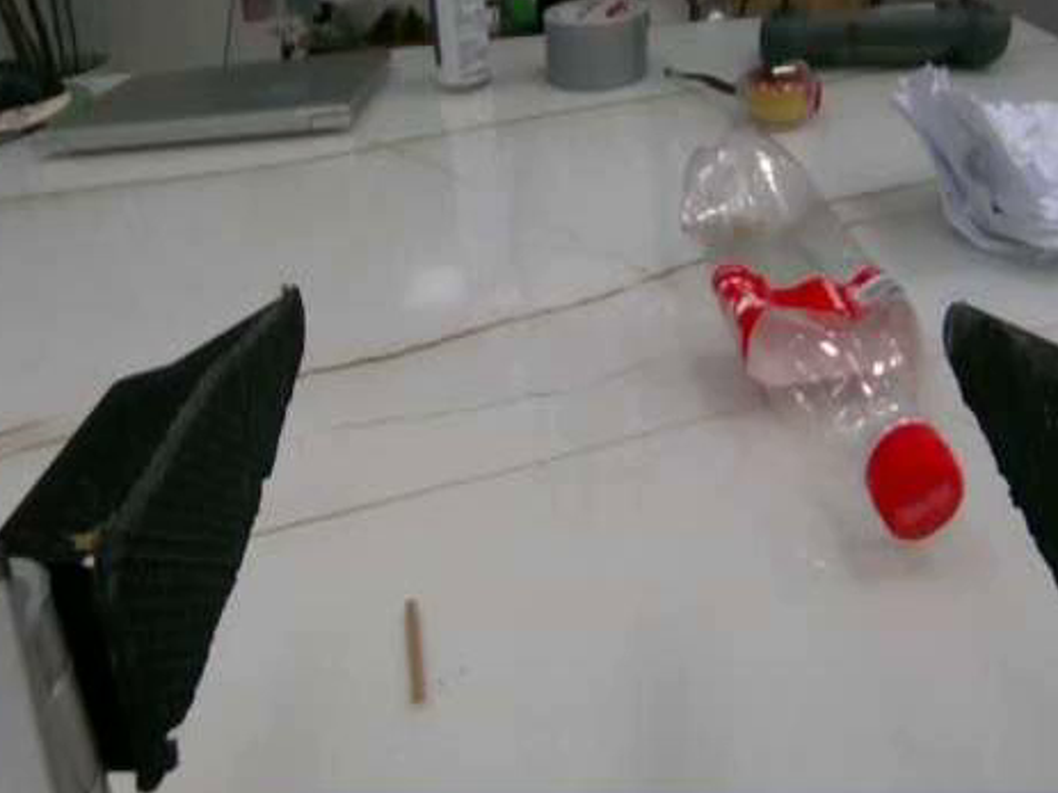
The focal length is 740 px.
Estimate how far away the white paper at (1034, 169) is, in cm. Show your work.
True size: about 9.5 cm
Edges: (1014, 256), (1051, 101)
Size in the image = sqrt((1051 - 1014)^2 + (256 - 101)^2) = 159 px
Distance from the camera = focal length * true size / size in the image = 740 * 9.5 / 159 = 44.2 cm
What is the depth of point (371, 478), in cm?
32.0
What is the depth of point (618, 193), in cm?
52.2
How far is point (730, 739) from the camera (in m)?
0.220
